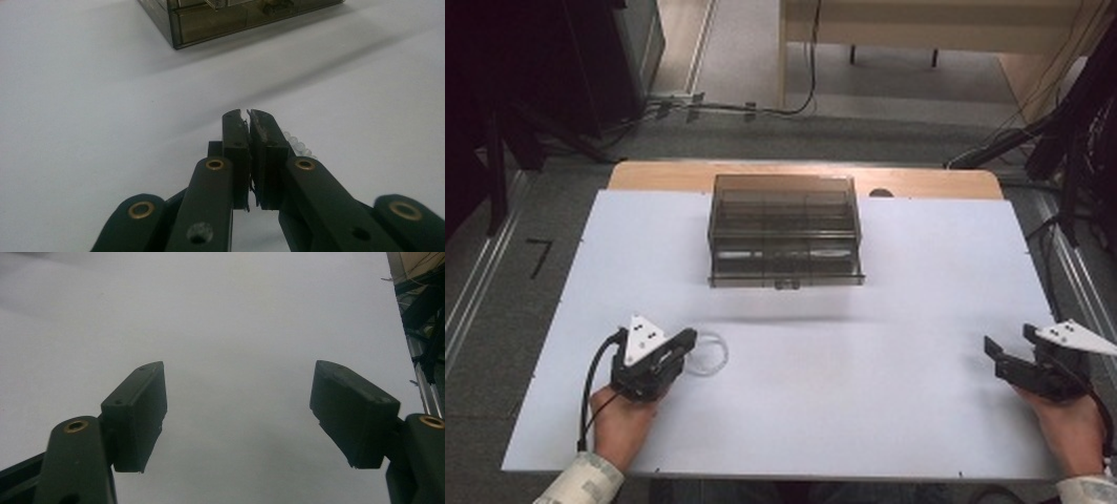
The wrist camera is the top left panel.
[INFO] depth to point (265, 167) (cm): 8.1
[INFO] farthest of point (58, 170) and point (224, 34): point (224, 34)
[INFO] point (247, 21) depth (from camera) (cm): 23.6
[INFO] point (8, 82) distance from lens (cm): 18.5
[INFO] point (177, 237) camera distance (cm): 4.8
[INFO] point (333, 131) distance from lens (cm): 16.1
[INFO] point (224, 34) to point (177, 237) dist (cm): 22.0
